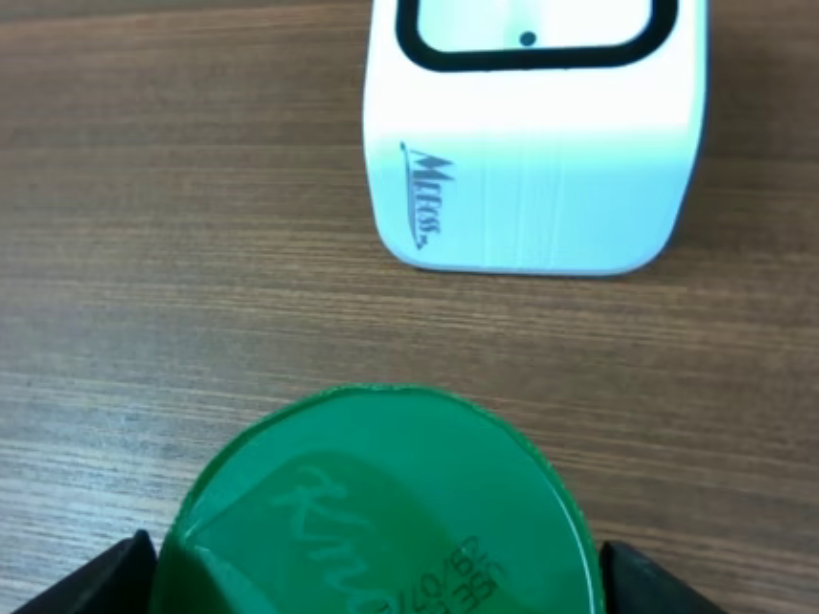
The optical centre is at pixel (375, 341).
<question>How would the fingertips need to move, in inches along the camera axes x right, y up, z backward, to reach the green ribbed plastic lid? Give x, y, z.</question>
<answer>0.0, 0.2, 0.3</answer>
<question>Where does the white scanner lie, in inches, relative to the point between the gripper's closed fingertips? Use camera axes x right, y up, z backward.</question>
<answer>1.7, 4.0, -2.7</answer>
